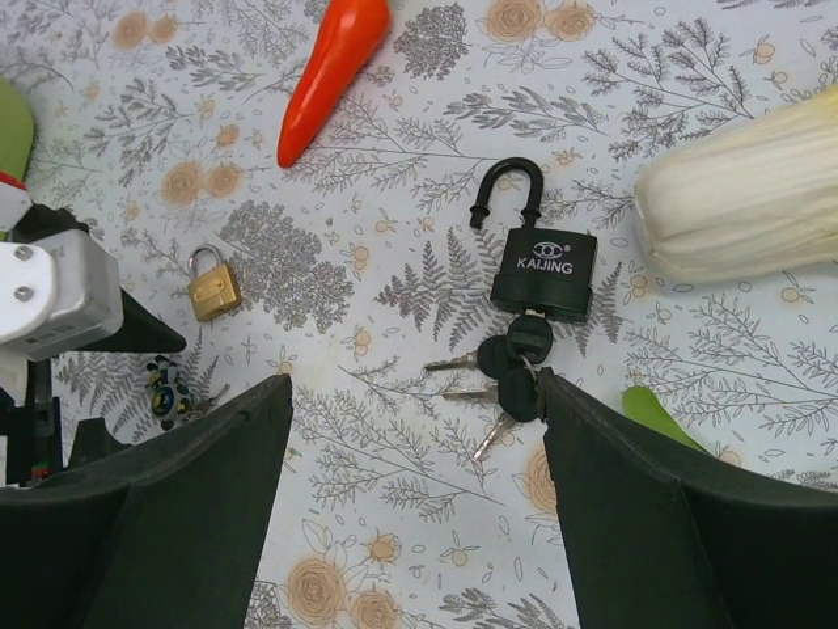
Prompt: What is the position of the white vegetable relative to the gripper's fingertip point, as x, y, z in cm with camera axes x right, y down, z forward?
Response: 14.6, -7.2, 8.0

